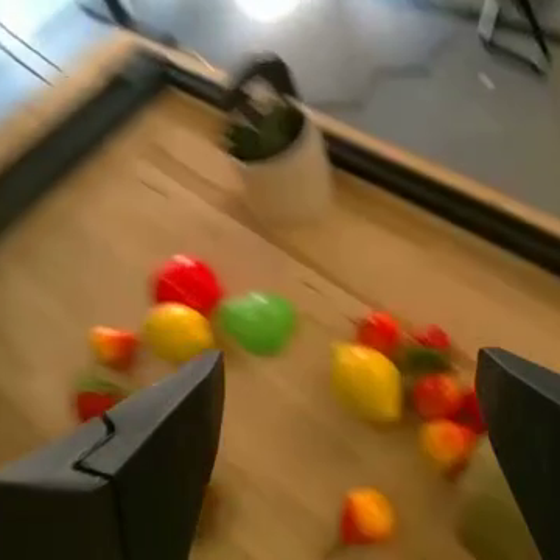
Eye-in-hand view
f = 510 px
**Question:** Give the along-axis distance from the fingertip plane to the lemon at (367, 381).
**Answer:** 178 mm.

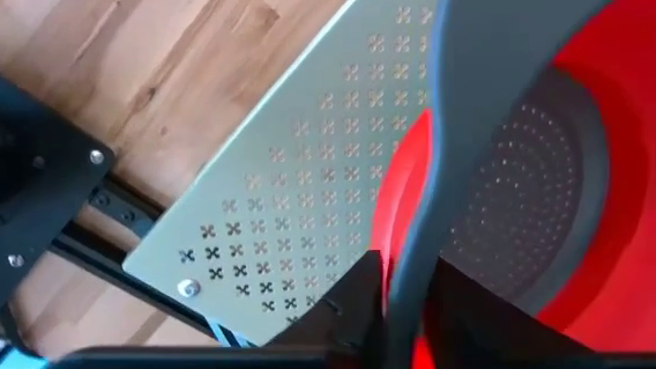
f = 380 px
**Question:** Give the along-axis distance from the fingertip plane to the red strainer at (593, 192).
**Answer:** 69 mm.

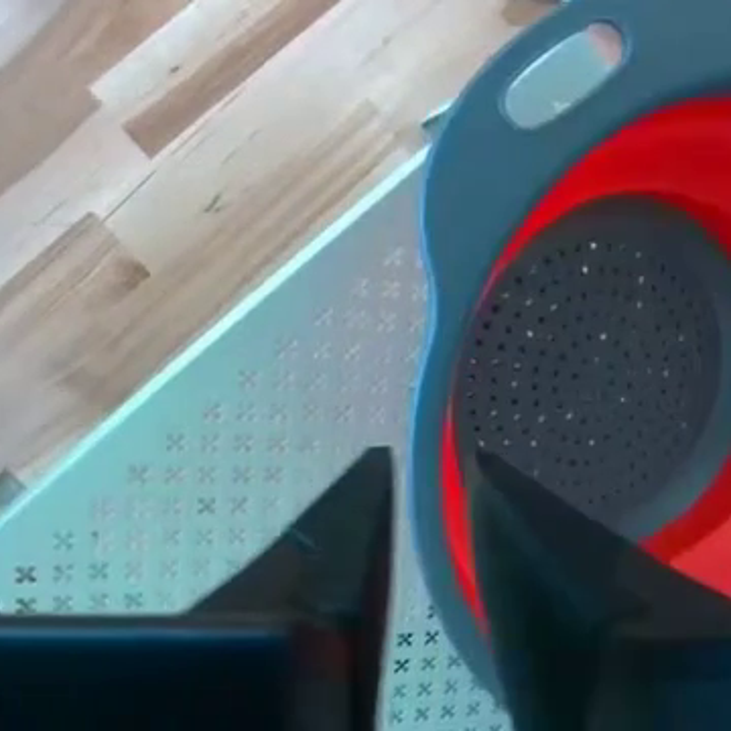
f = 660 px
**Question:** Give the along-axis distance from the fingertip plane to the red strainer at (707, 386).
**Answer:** 153 mm.

